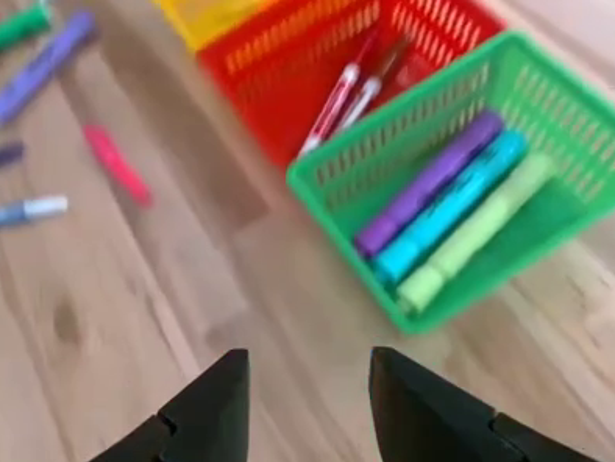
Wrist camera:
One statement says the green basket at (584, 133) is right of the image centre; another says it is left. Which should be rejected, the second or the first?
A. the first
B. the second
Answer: B
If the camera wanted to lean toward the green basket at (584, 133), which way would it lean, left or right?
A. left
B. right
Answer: B
